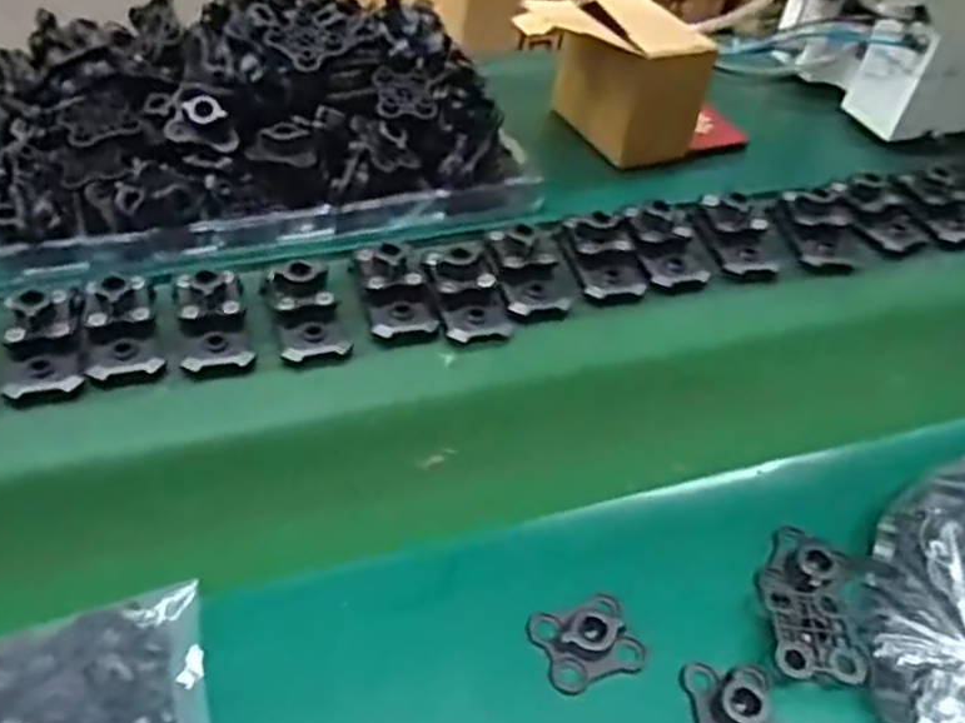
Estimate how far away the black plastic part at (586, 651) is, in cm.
49.8
